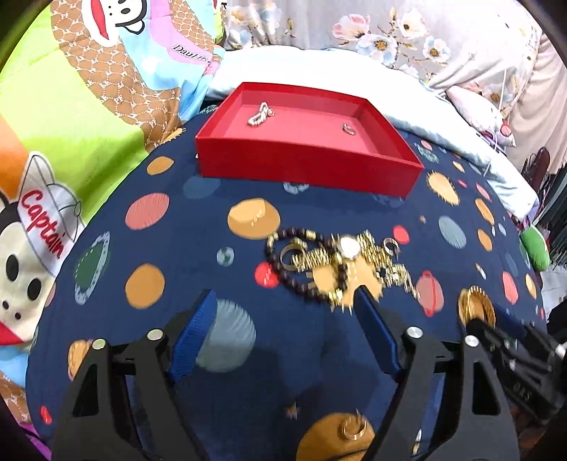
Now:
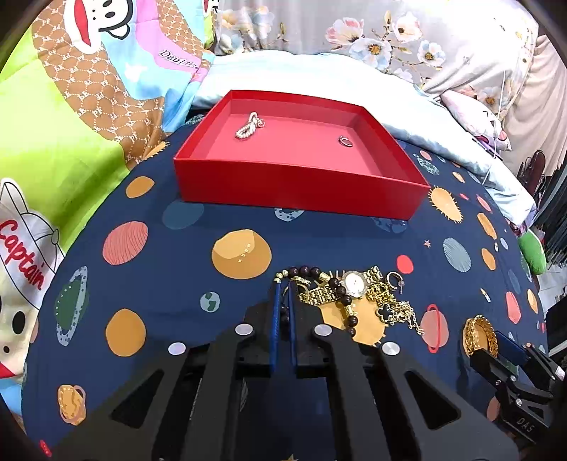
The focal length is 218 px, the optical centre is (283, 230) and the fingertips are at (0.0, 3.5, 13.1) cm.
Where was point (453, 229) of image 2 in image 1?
[450, 209]
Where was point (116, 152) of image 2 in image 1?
[137, 135]
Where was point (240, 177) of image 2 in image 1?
[255, 153]
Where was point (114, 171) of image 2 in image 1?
[135, 153]
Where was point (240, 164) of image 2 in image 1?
[255, 143]
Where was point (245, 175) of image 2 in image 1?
[259, 151]
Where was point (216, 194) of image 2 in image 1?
[232, 170]
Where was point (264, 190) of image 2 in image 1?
[275, 167]
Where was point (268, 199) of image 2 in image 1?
[278, 174]
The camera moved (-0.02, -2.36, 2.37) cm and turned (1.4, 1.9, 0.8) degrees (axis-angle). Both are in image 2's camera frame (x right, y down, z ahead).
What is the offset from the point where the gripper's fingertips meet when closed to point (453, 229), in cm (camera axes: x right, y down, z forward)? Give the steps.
Same point in image 1: (450, 209)
Lens distortion: too large to triangulate
Depth ≈ 22.0 cm
Right of the camera ≈ 22.1 cm
Down from the camera ≈ -0.2 cm
From the fingertips = (right, down, depth) - fingertips = (22.1, -0.2, 22.0) - (0.0, 3.5, 13.1) = (22.1, -3.7, 8.9) cm
Between the fingers? no
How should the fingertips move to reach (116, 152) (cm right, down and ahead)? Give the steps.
Same point in image 1: (137, 135)
Lens distortion: too large to triangulate
Depth ≈ 19.6 cm
Right of the camera ≈ -20.5 cm
Down from the camera ≈ -9.5 cm
From the fingertips = (right, down, depth) - fingertips = (-20.5, -9.5, 19.6) - (0.0, 3.5, 13.1) = (-20.5, -13.0, 6.5) cm
Between the fingers? no
